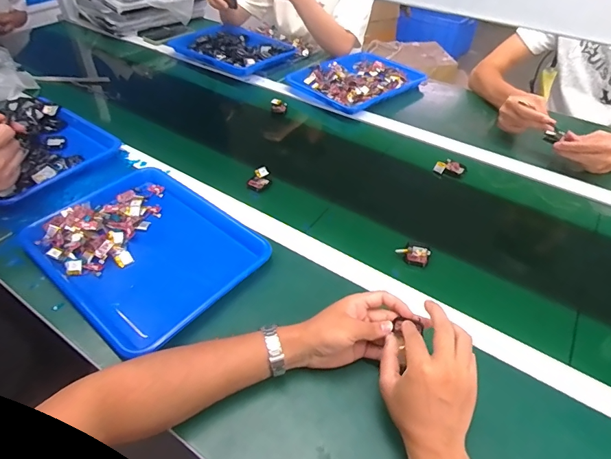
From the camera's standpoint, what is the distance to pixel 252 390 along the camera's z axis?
0.463m

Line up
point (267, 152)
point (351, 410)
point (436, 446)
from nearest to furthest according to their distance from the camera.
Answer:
point (436, 446)
point (351, 410)
point (267, 152)

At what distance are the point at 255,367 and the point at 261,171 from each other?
0.400m

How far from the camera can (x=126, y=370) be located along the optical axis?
0.414 meters

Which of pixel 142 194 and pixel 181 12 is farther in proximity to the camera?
pixel 181 12

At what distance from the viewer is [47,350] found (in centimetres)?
76.7

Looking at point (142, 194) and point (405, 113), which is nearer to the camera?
point (142, 194)

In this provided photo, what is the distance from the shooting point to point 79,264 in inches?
23.04

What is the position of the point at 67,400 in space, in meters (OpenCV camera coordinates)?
(-0.228, 0.164, 0.386)

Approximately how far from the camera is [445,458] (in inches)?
14.49

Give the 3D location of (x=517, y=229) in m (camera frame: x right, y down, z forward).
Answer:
(0.567, 0.001, 1.073)

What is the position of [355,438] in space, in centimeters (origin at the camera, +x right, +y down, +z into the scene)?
(5.4, 22.5, 43.4)

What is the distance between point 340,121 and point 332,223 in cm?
40.4

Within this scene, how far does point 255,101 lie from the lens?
1.176 metres

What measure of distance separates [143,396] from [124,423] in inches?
1.24

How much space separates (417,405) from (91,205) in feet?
1.929

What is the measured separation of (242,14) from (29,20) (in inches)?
38.77

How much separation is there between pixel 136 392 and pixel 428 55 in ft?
7.642

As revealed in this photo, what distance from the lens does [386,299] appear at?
48.0 cm

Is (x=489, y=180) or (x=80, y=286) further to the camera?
(x=489, y=180)

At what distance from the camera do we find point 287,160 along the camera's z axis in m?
1.505

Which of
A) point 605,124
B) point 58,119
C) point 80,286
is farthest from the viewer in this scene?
point 605,124

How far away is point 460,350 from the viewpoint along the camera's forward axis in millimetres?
402
